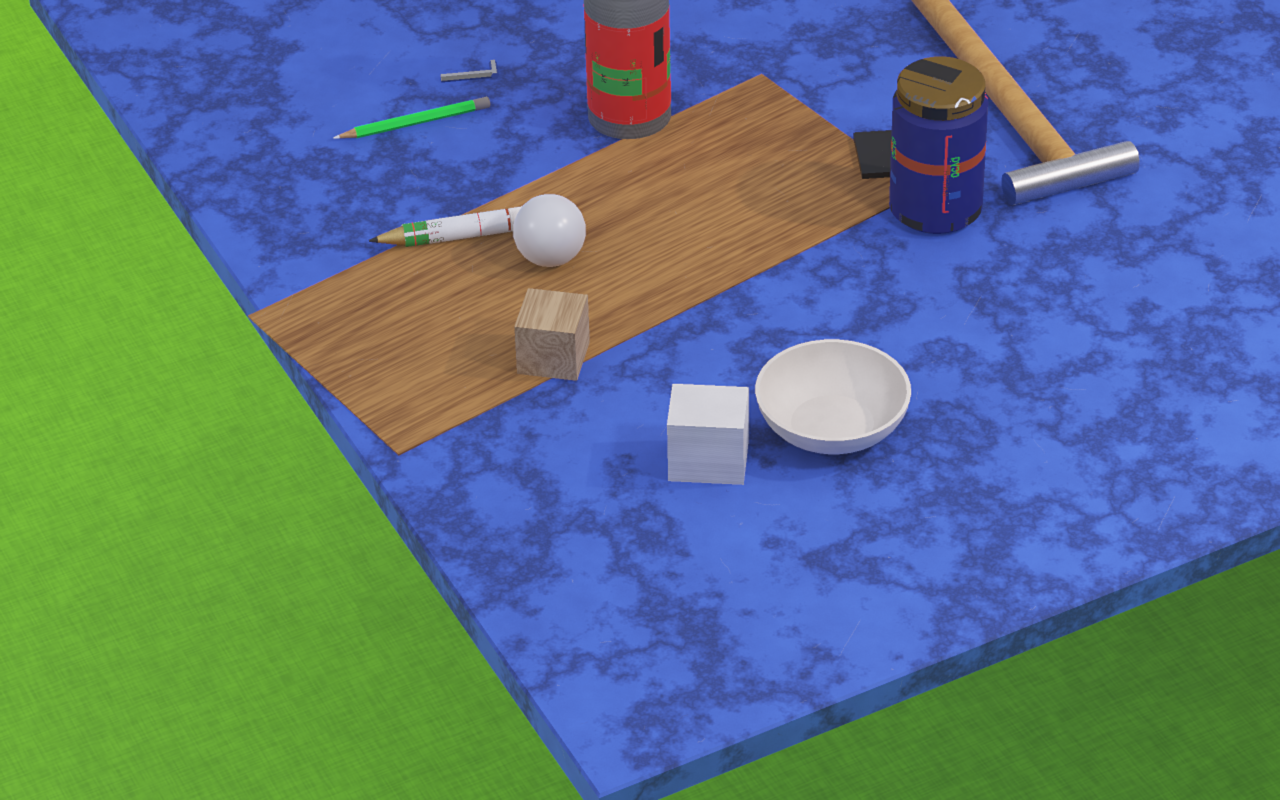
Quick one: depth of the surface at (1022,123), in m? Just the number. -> 2.80
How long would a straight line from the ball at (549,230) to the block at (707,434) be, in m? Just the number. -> 0.27
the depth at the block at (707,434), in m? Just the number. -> 2.48
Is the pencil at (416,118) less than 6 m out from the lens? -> yes
